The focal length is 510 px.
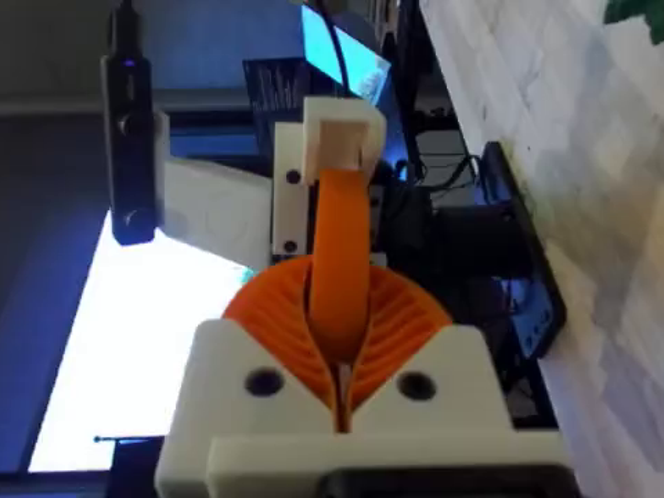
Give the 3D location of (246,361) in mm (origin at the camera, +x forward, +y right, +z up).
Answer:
(115, -19, -26)

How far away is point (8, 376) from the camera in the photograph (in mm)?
2106

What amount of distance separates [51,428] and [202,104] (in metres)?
1.852

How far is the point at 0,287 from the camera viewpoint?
234.5 cm

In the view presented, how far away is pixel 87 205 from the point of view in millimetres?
2646

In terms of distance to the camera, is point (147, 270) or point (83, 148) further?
point (83, 148)

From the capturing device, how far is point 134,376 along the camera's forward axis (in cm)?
209.9

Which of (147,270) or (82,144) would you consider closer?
(147,270)

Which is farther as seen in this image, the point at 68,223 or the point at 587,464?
the point at 68,223

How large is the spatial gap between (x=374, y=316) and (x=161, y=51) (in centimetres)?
296.4

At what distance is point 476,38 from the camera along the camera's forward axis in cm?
54.3

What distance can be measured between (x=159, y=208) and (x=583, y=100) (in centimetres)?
29.6

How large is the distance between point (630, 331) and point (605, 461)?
91mm

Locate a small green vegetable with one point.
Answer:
(652, 14)

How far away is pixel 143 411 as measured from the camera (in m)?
2.018

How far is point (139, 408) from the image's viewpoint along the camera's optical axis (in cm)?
202.5

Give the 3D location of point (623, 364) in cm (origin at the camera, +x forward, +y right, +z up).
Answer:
(29.8, 17.0, -6.7)

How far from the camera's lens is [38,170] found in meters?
2.759
